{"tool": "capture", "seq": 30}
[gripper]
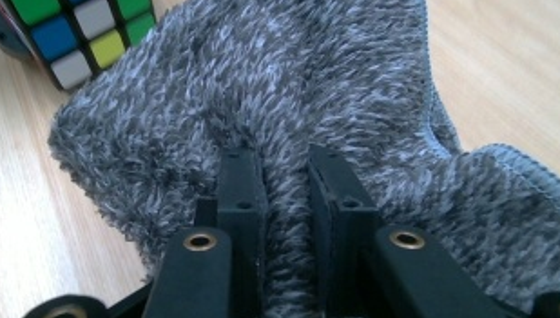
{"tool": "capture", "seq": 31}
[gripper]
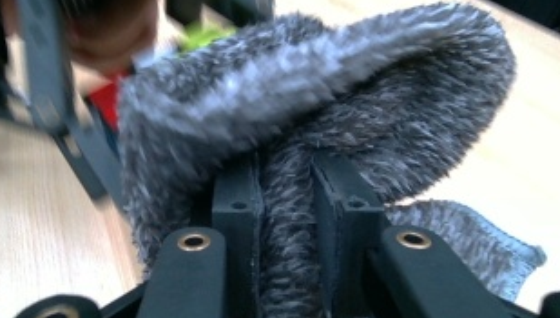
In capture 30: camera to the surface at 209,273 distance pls It's roughly 0.060 meters from the lens.
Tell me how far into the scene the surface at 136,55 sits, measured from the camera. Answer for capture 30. The depth is 0.120 meters.
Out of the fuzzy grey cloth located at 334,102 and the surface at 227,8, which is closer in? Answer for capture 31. The closer one is the fuzzy grey cloth located at 334,102.
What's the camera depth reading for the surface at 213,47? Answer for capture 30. Roughly 0.125 meters from the viewpoint.
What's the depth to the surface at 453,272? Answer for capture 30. Its depth is about 0.063 meters.
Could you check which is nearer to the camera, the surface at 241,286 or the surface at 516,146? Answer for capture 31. That would be the surface at 241,286.
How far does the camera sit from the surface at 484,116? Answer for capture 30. 0.207 meters or so.
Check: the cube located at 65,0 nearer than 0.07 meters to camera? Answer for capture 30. nope
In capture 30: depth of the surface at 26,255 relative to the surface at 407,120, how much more The surface at 26,255 is 0.030 meters farther back.
